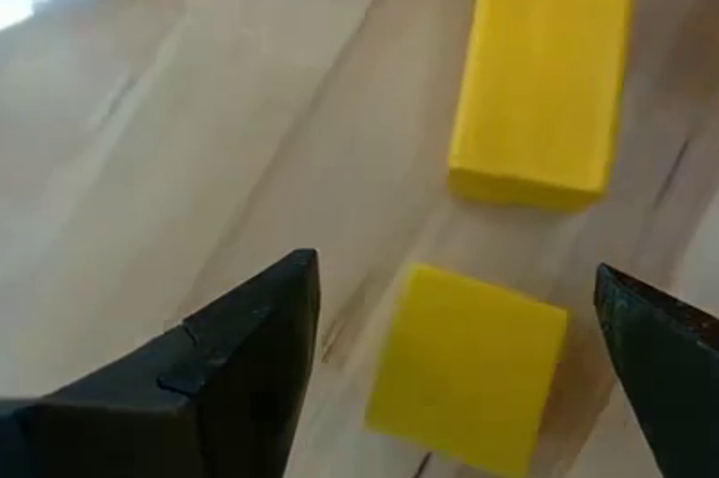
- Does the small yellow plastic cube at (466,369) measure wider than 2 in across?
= No.
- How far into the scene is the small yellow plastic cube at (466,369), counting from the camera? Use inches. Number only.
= 4.1
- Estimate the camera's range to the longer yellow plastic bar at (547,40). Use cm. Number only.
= 11.4
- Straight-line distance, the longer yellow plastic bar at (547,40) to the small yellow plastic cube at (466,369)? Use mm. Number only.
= 64
